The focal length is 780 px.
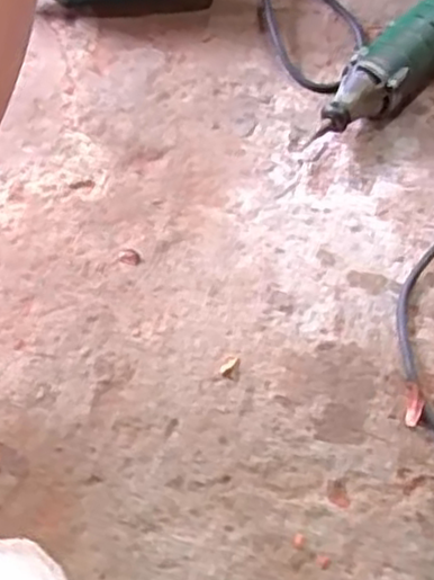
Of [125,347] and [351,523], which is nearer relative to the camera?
[351,523]

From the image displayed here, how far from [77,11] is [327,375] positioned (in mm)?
417

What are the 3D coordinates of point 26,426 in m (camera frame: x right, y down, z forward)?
(-0.120, 0.085, 0.515)

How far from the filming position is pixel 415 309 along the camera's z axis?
553 millimetres

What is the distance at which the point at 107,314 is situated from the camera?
55.7 centimetres

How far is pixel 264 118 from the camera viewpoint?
65.5 cm

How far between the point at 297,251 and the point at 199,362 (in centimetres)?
11.5

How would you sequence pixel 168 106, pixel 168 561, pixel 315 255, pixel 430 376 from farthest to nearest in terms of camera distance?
pixel 168 106 → pixel 315 255 → pixel 430 376 → pixel 168 561

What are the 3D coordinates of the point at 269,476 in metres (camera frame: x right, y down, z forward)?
(0.033, 0.114, 0.494)

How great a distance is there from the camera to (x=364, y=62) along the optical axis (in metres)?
0.618

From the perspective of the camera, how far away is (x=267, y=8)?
71.9cm

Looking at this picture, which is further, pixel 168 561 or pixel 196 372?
pixel 196 372

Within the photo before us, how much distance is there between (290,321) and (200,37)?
0.300 metres

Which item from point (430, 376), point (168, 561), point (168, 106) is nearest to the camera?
point (168, 561)

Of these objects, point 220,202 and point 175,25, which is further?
point 175,25

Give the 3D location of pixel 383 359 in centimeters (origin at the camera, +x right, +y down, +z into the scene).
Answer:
(11.4, 4.7, 53.1)

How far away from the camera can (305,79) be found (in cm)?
67.6

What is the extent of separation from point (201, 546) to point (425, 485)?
140 mm

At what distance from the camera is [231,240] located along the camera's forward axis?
0.591 meters

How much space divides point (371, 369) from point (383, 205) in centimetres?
14.3

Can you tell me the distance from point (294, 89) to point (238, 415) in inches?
11.95

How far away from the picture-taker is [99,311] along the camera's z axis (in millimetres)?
559

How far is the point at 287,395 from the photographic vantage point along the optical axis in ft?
1.709
